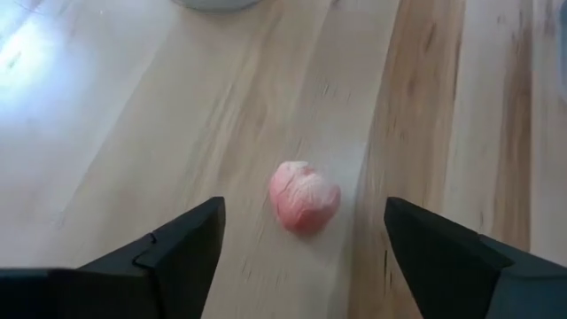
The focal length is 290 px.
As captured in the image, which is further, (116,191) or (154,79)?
(154,79)

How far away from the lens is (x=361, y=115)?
161 millimetres

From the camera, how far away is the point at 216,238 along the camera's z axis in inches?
3.71

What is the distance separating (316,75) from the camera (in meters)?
0.169

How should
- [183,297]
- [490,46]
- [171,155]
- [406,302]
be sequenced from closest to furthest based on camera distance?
[183,297], [406,302], [171,155], [490,46]

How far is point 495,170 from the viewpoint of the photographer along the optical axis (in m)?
0.151

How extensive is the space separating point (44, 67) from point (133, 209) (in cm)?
10.7

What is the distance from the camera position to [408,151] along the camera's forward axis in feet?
0.504

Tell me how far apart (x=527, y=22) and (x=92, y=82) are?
276 mm

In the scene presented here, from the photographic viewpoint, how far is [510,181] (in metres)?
0.149

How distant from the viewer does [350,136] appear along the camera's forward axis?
0.512ft

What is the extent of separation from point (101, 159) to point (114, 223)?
3.6 cm

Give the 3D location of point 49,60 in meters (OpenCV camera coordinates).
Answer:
(-0.140, -0.060, 0.169)

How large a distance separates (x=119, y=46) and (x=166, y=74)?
0.038 m

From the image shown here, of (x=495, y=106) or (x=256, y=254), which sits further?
(x=495, y=106)

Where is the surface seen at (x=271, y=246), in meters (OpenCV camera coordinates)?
(-0.006, 0.040, 0.135)

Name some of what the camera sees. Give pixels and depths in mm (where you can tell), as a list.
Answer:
- small pink toy fruit (303, 197): 116 mm
- white pot (217, 4)
- light wooden table (134, 133): 154 mm

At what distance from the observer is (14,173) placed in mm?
144
